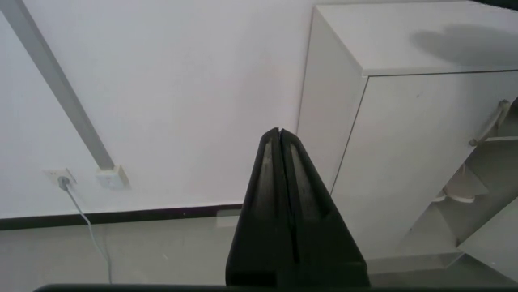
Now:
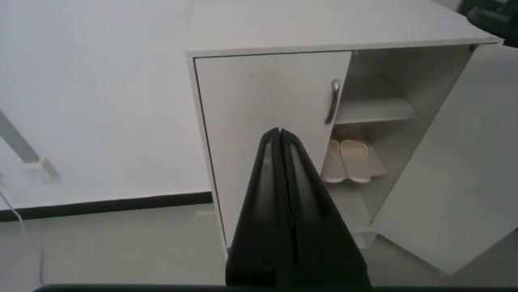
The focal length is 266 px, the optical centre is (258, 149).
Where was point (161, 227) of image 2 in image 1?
[225, 237]
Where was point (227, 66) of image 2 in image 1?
[400, 86]
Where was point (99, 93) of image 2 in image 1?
[187, 102]
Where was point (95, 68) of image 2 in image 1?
[189, 77]
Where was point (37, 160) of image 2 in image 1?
[112, 167]
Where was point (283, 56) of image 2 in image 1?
[463, 74]
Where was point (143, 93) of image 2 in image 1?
[232, 103]
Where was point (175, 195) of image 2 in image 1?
[239, 204]
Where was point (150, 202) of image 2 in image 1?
[214, 210]
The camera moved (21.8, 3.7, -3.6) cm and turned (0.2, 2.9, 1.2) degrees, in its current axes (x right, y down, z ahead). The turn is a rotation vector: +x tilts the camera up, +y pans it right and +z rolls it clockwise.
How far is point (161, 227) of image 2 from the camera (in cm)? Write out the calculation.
In image 1: (225, 237)
Lens distortion: small
Corrected for the turn = (225, 237) rotated by (-0.2, -2.9, -1.2) degrees = (213, 240)
Shift in x = 213 - 161 = 52 px
Pixels from centre = 213 - 258 = -45 px
Depth = (focal length × move right - pixels from centre × move ahead) / shift = (266 × 21.8 - (-45) × (-3.6)) / 52 = (5798.8 - 162) / 52 = 5636.8 / 52 = 108.4 cm
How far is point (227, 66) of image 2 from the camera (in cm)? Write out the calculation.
In image 1: (400, 86)
Lens distortion: small
Corrected for the turn = (400, 86) rotated by (-0.2, -2.9, -1.2) degrees = (382, 86)
Shift in x = 382 - 227 = 155 px
Pixels from centre = 382 - 258 = 124 px
Depth = (focal length × move right - pixels from centre × move ahead) / shift = (266 × 21.8 - 124 × (-3.6)) / 155 = (5798.8 - (-446.4)) / 155 = 6245.2 / 155 = 40.3 cm
